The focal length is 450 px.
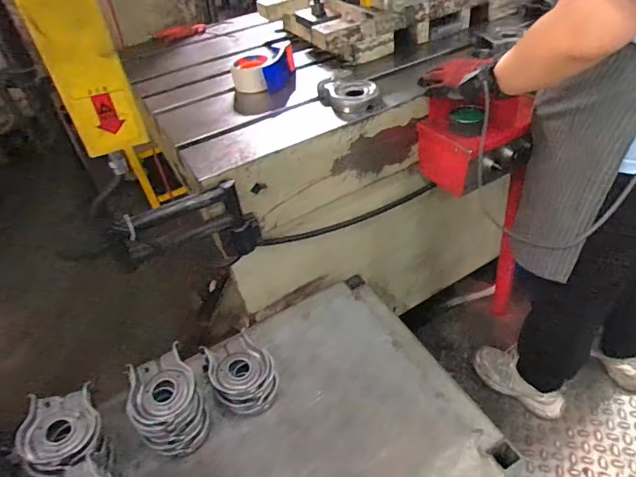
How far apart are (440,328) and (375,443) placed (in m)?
0.718

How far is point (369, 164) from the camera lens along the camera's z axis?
0.926m

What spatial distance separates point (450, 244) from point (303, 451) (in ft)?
2.522

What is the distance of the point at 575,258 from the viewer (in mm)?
777

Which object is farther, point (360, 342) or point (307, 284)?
point (307, 284)

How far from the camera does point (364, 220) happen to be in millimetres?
1081

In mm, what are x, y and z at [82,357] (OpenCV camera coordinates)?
(-413, 209, 824)

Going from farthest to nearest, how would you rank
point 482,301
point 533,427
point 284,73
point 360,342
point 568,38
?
1. point 482,301
2. point 533,427
3. point 284,73
4. point 360,342
5. point 568,38

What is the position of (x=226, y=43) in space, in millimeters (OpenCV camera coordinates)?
(-260, -563, 1304)

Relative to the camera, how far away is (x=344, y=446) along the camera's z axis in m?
0.764

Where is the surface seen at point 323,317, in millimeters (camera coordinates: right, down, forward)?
(15, 175, 996)

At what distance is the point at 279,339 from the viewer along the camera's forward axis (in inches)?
35.46

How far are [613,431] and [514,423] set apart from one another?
243mm

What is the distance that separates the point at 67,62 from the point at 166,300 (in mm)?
465

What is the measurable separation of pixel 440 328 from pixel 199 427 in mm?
861

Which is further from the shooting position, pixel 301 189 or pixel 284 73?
pixel 284 73

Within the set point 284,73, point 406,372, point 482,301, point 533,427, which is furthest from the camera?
point 482,301

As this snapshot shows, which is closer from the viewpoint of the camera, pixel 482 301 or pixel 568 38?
pixel 568 38

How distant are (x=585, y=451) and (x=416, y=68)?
3.347 feet

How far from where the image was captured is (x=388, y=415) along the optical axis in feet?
2.550

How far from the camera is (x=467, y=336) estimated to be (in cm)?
138.4

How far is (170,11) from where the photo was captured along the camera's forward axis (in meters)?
1.334

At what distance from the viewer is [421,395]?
31.13 inches
